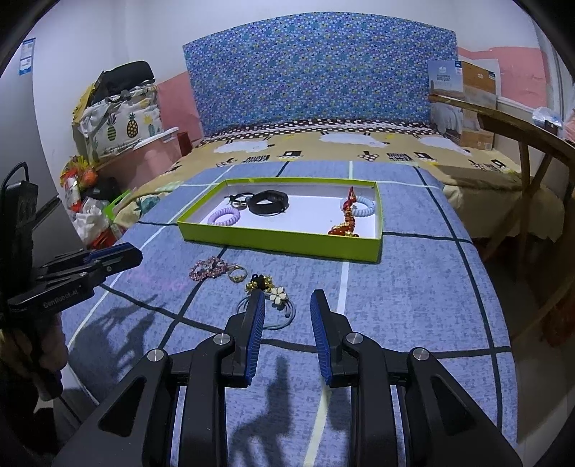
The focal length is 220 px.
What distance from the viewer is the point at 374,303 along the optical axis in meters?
0.19

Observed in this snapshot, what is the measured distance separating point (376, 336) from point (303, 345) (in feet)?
0.21

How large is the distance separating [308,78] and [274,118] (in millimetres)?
377

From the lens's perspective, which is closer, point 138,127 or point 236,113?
point 138,127

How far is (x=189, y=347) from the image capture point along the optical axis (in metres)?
0.17

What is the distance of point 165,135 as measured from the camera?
104.5 centimetres

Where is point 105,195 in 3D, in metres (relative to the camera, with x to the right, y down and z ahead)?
(-0.977, -0.244, 0.879)

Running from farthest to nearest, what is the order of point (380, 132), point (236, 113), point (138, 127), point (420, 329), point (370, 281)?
point (236, 113) → point (380, 132) → point (138, 127) → point (370, 281) → point (420, 329)

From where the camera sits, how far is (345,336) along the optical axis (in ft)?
0.26

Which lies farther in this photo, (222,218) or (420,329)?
(222,218)

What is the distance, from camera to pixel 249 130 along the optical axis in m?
1.35

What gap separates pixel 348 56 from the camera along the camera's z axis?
1005 millimetres

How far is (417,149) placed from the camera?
78.8cm

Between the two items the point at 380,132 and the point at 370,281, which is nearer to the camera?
the point at 370,281

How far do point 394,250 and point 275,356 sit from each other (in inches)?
7.12

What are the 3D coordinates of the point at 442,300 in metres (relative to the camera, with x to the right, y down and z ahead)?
(0.158, 0.060, 0.177)

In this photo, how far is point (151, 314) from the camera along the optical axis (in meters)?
0.20

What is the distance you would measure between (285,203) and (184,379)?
30.0 centimetres

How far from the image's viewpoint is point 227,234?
276mm

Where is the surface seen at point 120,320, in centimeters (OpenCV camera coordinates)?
(-19.8, 9.5, 19.8)

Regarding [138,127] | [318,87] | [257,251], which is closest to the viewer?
[257,251]

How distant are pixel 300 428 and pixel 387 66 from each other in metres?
1.67

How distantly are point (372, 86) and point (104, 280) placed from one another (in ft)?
5.24
